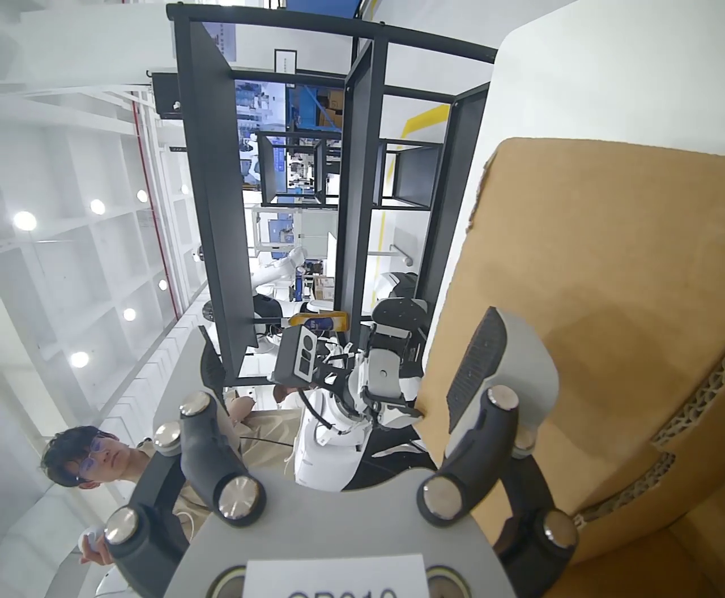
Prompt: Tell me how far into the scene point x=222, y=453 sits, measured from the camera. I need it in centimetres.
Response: Close to 7.2 cm.

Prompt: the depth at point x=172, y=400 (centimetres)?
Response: Somewhere near 8.6 cm.

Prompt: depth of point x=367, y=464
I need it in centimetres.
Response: That's 84.8 cm.

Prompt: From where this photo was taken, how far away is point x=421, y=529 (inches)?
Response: Point x=421, y=529 sits about 2.2 in away.

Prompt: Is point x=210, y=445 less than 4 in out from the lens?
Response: yes

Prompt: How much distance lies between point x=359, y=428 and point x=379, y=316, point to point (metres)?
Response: It comes to 0.207 m.

